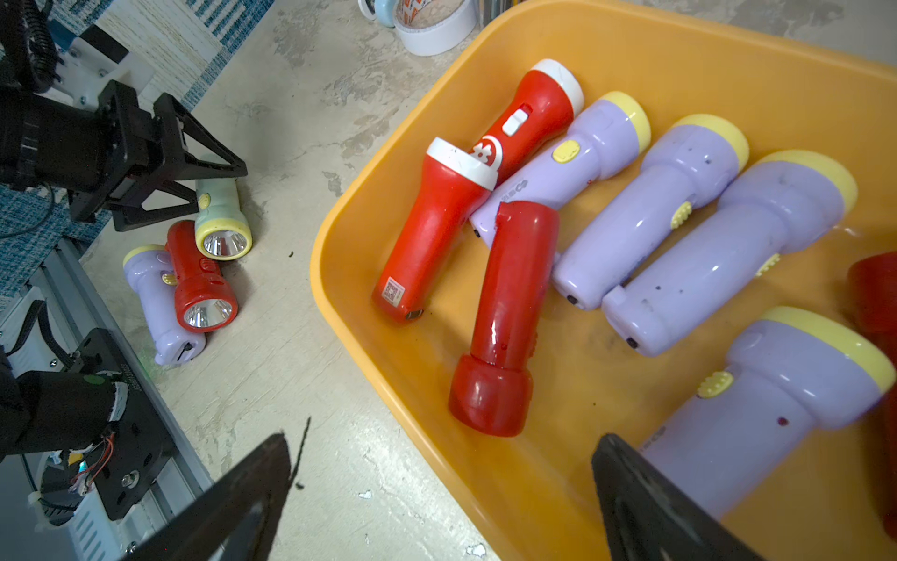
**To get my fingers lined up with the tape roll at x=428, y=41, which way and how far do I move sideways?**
left: 0.019 m

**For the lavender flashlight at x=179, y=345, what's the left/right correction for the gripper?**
left: 0.243 m

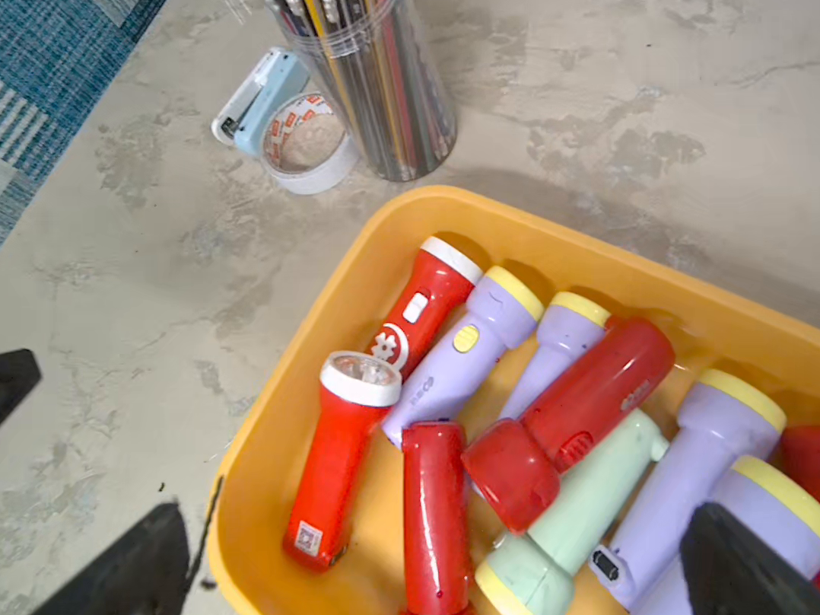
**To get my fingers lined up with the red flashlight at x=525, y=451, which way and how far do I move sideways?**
right: 0.041 m

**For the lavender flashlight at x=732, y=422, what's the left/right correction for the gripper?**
right: 0.152 m

